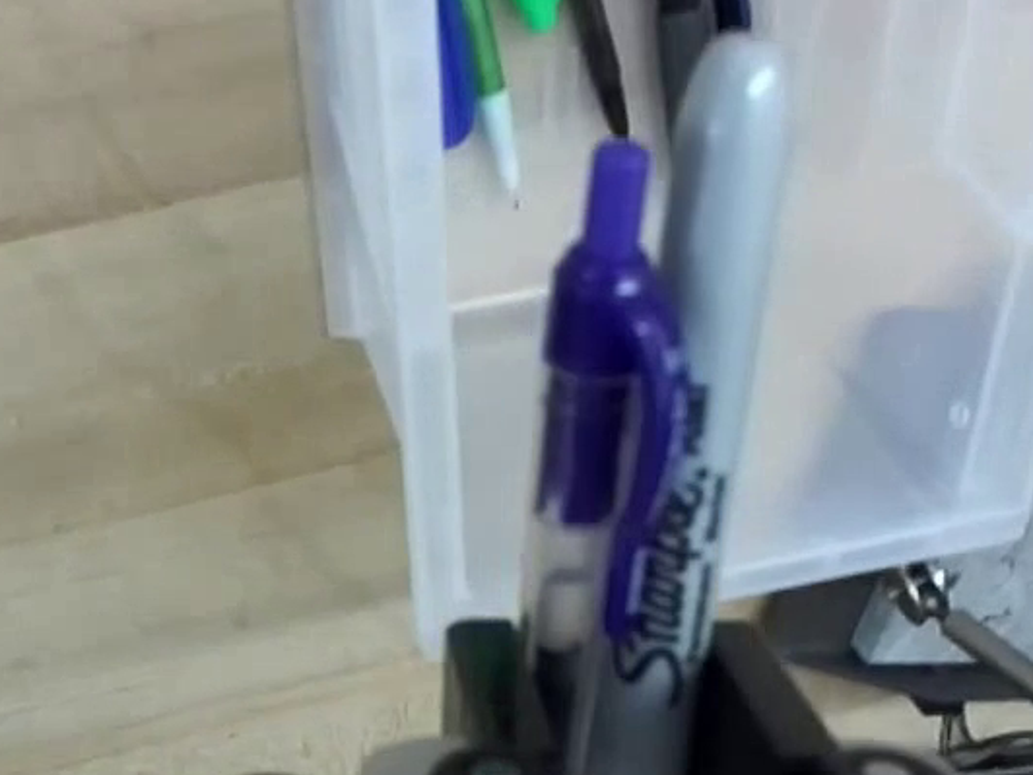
<question>What would a ruler say the purple pen at (600, 449) is, lengthwise, in meters?</question>
<answer>Roughly 0.053 metres at its longest.</answer>
<question>What's the purple pen at (600, 449)'s width, in meters?</question>
<answer>Around 0.013 metres, I'd say.</answer>
<question>How far into the scene is the purple pen at (600, 449), counting from the camera, in meters?</question>
<answer>Estimated at 0.144 metres.</answer>
